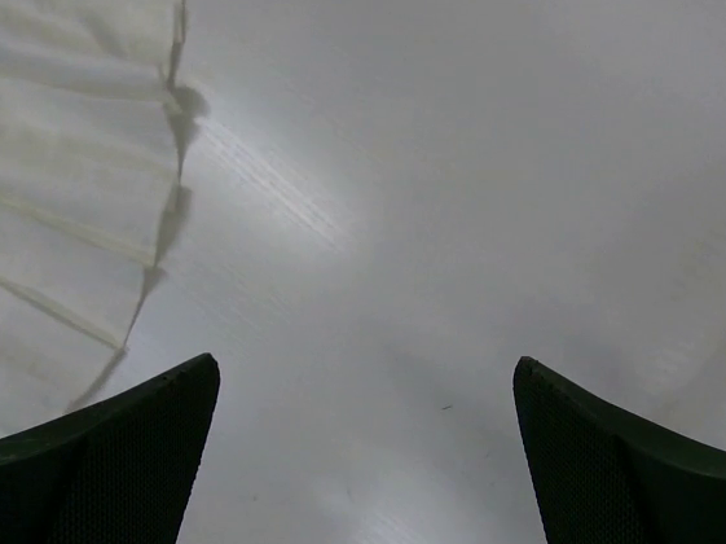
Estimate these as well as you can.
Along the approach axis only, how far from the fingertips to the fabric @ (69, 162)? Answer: roughly 23.2 centimeters
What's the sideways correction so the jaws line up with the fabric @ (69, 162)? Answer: 22.7 centimeters to the left
